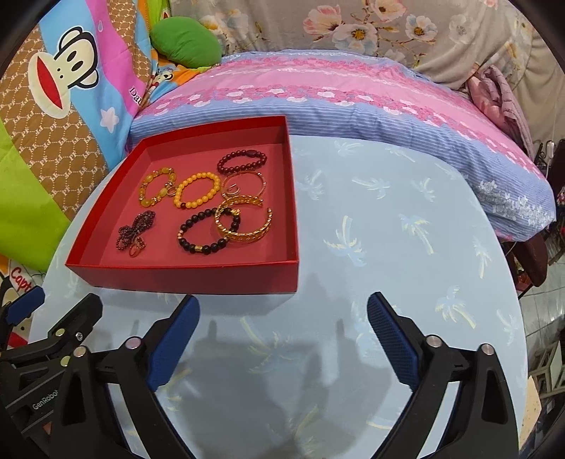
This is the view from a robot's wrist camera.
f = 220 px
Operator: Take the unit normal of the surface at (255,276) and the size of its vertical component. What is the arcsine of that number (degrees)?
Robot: roughly 1 degree
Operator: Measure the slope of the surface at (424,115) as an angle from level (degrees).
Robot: roughly 1 degree
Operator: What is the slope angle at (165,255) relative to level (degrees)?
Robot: roughly 0 degrees
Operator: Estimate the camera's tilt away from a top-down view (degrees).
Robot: roughly 38 degrees
